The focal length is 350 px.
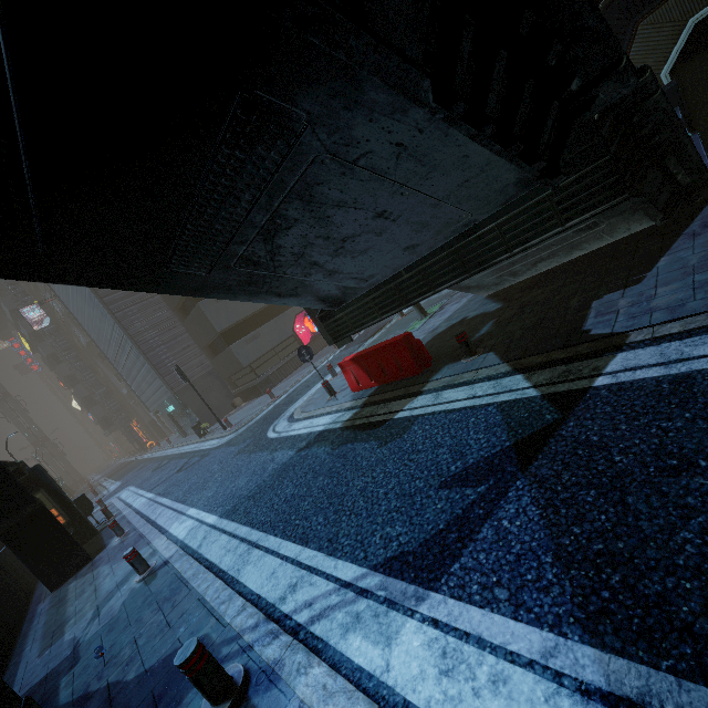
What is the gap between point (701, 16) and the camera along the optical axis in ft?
27.6

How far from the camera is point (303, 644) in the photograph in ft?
10.8

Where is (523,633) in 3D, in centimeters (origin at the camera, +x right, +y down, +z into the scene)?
(111, 182, 231)

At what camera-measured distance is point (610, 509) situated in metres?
2.70

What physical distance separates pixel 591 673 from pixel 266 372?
69.0ft

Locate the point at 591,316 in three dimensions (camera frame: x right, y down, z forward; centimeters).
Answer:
(369, -58, 550)

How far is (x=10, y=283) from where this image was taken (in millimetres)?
35719

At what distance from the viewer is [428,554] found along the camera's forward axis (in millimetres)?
3334

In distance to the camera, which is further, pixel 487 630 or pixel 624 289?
pixel 624 289

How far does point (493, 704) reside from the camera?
208 centimetres

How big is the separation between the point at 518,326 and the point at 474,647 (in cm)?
570

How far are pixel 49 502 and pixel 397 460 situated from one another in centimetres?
1451

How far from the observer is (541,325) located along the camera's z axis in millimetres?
6312

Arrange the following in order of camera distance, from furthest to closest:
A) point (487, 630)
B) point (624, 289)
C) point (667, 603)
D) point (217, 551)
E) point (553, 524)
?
point (217, 551), point (624, 289), point (553, 524), point (487, 630), point (667, 603)

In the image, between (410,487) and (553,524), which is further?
(410,487)

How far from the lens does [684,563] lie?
7.00 feet

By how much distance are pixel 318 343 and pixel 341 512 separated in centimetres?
1981

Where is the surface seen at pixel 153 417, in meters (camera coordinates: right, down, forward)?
(-21.09, 6.68, 37.19)

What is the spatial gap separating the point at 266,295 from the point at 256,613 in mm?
4307

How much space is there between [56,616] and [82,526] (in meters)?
6.22

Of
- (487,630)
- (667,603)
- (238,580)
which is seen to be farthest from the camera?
(238,580)

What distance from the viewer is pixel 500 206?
13.9 feet
